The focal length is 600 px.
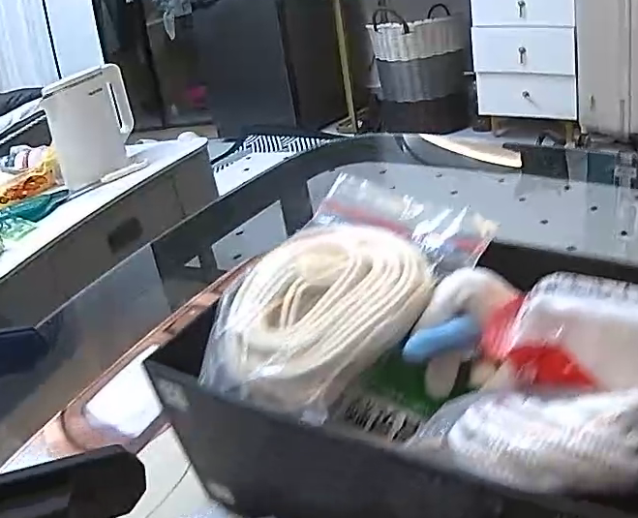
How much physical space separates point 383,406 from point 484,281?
5.5 centimetres

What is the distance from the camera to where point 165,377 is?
19.8 centimetres

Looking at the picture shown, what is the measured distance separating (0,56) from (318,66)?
2355mm

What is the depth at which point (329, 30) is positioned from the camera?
234.0 centimetres

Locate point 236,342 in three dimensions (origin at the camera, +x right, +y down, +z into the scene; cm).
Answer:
(-2.7, 2.6, 19.4)

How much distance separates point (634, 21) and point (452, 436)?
1.776 meters

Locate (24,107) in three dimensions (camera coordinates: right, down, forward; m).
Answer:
(-1.054, -0.557, 1.869)

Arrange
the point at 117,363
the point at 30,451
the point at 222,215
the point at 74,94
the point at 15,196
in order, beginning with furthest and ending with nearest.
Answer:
1. the point at 15,196
2. the point at 74,94
3. the point at 222,215
4. the point at 117,363
5. the point at 30,451

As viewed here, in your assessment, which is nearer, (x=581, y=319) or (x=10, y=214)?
(x=581, y=319)

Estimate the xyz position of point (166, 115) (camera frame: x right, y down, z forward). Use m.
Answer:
(-0.823, -0.759, 3.007)

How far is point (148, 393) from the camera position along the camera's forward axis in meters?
0.318

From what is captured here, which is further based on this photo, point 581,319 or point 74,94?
point 74,94

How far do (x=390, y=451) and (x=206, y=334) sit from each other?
107 mm

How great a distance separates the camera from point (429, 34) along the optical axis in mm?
1980

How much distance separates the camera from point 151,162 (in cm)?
117.7

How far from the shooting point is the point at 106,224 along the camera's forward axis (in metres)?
1.027

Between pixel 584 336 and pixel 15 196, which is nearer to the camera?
pixel 584 336

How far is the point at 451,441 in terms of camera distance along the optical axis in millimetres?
144

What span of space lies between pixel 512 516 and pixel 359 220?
0.139 m

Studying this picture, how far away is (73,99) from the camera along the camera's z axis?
108.6 centimetres

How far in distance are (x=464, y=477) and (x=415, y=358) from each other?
0.061 m

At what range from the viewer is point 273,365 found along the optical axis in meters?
0.186

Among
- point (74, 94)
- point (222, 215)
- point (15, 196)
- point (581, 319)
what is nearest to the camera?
point (581, 319)
